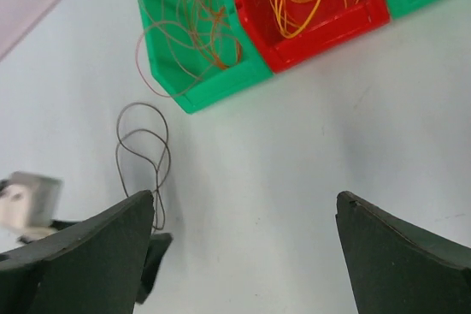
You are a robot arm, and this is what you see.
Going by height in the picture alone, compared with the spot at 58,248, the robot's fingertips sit higher.
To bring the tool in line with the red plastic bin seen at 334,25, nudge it right.
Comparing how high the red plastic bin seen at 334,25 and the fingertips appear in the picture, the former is higher.
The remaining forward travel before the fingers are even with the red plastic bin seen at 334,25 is 20.6 centimeters.
